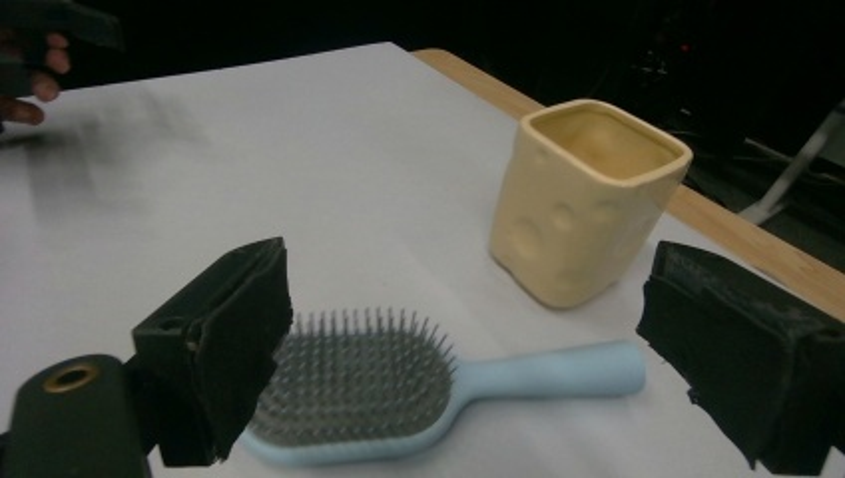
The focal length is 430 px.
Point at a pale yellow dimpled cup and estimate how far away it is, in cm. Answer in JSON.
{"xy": [588, 224], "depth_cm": 24.1}
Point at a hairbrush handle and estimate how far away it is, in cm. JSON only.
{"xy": [588, 371], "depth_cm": 24.4}
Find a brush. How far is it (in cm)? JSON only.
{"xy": [367, 393], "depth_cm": 21.6}
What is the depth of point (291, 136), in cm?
43.2
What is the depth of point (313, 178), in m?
0.385
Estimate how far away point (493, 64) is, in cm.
165.5
